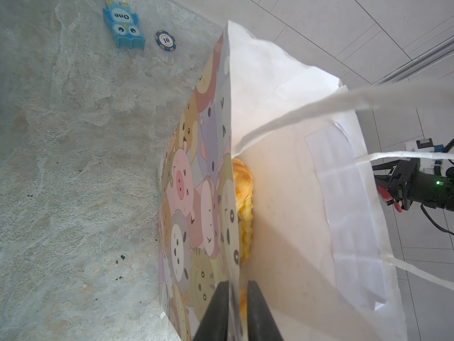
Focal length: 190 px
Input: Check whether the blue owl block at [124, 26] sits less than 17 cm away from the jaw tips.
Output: no
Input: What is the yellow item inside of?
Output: The yellow item is inside the paper bag with cartoon animals on it.
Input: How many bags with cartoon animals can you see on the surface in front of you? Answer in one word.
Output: One
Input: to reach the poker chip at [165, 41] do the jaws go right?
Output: no
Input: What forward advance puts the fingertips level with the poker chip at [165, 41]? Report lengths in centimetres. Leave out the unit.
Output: 38.9
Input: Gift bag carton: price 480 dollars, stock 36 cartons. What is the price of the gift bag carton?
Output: The gift bag carton is priced at 480 dollars.
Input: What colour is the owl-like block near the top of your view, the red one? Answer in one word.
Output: Blue
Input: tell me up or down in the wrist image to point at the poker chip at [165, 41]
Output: up
